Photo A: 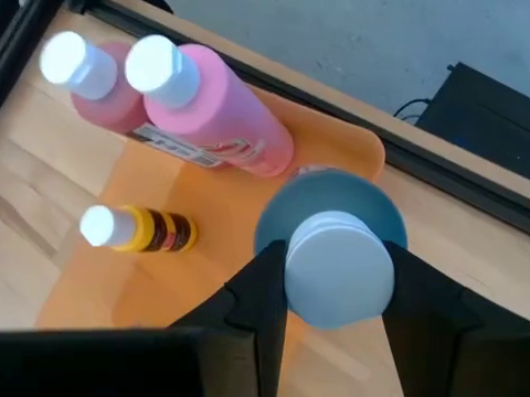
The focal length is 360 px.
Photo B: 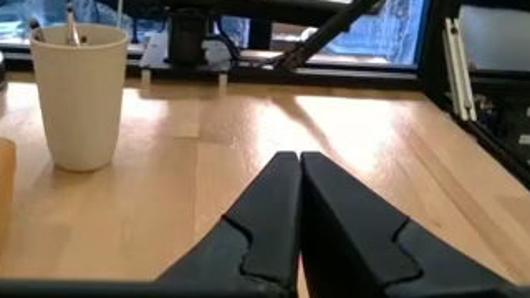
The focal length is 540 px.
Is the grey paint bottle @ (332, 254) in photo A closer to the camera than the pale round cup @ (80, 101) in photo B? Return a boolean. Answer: True
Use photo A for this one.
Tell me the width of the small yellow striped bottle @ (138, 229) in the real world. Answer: 3.3 centimetres
